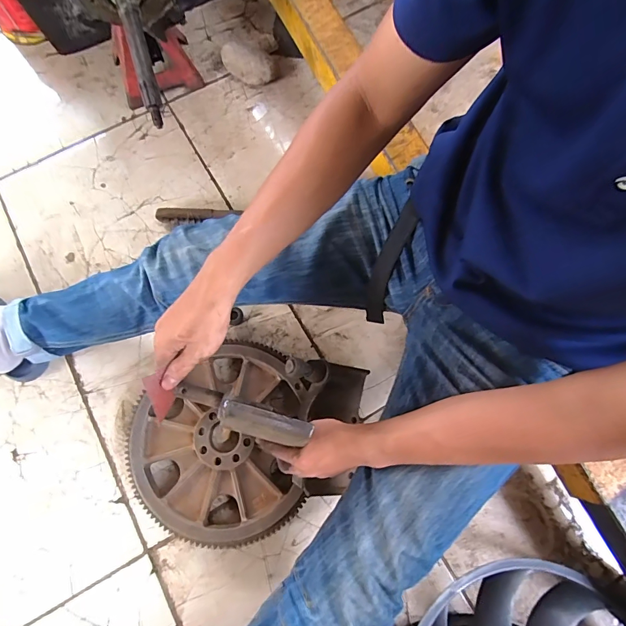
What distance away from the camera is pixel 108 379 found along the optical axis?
695 mm

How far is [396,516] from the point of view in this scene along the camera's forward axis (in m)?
0.42

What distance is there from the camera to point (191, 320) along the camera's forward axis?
0.38m

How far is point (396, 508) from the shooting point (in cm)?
42.0

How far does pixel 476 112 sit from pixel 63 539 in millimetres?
839

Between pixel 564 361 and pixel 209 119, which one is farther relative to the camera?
pixel 209 119

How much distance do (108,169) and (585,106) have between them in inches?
33.78

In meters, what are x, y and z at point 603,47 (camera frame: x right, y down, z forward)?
(0.154, -0.141, 0.208)

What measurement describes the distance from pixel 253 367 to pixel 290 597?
0.33 meters

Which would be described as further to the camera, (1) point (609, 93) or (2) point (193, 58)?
(2) point (193, 58)

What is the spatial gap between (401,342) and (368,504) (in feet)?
1.08

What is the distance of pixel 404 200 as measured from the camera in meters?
0.47

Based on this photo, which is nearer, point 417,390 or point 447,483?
point 447,483

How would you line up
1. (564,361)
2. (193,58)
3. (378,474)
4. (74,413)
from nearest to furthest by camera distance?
(564,361) → (378,474) → (74,413) → (193,58)

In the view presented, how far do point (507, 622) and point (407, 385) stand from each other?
37.8cm

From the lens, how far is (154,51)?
2.811 ft

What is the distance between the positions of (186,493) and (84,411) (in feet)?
0.81

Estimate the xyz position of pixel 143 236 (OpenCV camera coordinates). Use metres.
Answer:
(-0.344, -0.155, 0.777)

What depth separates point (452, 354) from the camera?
43.2 centimetres

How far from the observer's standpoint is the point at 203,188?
0.81m

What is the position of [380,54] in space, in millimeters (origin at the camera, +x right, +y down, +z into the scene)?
(55, -210, 317)

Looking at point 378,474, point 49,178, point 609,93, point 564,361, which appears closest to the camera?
point 609,93

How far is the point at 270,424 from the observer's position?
437 millimetres
